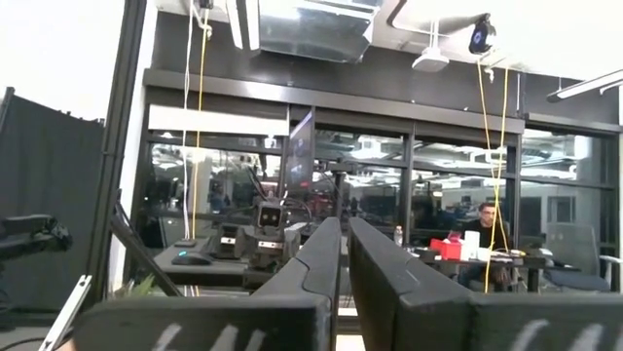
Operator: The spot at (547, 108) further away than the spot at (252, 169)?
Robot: yep
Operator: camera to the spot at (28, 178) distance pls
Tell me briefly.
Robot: Looks like 225 centimetres.
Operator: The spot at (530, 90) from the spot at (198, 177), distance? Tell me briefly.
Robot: I'd say 442 centimetres.
